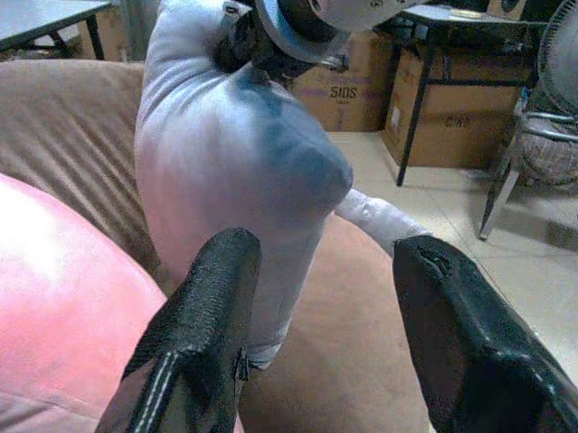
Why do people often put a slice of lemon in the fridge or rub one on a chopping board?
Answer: Lemon helps to get rid of unpleasant smells.
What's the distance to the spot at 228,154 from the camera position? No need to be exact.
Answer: 27 centimetres
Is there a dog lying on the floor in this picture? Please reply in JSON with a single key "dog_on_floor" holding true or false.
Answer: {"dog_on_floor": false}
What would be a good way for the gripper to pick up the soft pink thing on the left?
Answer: Pinch a fold of fabric gently
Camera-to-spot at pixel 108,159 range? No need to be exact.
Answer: 60 centimetres
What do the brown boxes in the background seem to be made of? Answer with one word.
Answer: Cardboard
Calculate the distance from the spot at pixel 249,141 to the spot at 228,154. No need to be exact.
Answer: 2 centimetres
